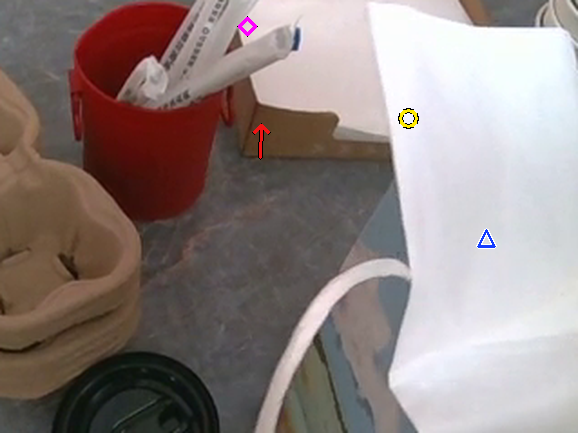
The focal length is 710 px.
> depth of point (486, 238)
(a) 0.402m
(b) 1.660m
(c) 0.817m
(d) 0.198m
(d)
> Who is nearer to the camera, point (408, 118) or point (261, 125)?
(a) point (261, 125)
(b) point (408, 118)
(b)
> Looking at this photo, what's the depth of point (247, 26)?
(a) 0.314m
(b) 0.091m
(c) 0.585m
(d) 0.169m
(c)
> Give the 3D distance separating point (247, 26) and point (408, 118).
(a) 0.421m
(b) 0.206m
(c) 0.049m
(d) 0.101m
(a)
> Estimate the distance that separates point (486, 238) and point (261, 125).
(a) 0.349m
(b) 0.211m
(a)
